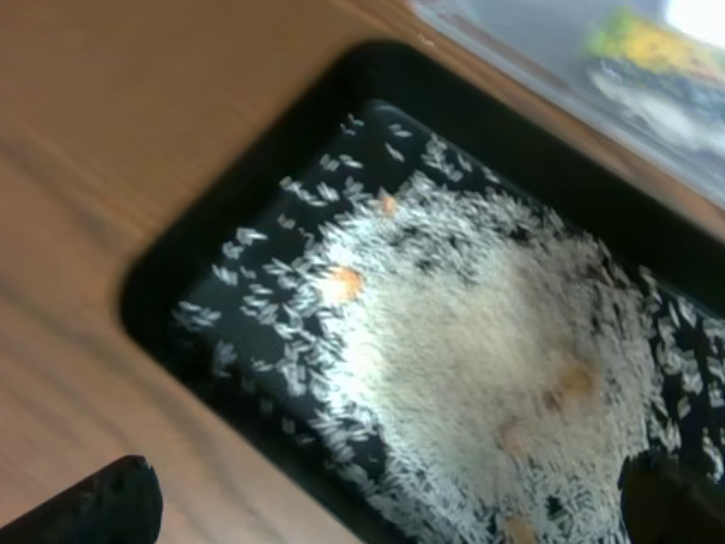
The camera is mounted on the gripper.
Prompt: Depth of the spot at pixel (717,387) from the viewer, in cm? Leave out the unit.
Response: 24.8

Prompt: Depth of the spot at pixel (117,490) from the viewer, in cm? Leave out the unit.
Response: 8.4

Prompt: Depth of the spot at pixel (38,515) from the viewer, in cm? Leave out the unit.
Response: 7.0

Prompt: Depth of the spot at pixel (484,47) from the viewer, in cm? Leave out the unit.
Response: 32.2

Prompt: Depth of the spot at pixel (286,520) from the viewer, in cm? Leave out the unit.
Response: 24.1

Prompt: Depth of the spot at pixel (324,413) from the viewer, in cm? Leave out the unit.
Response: 25.4

